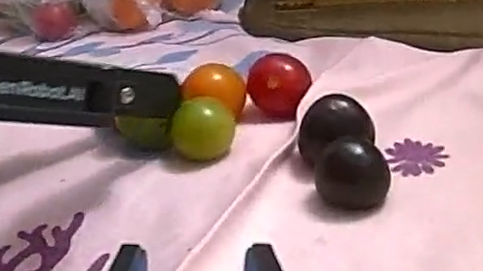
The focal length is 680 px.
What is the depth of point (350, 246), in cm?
21.3
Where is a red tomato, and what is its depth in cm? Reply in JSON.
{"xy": [279, 79], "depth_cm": 29.6}
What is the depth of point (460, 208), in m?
0.22
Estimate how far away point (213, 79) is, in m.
0.30
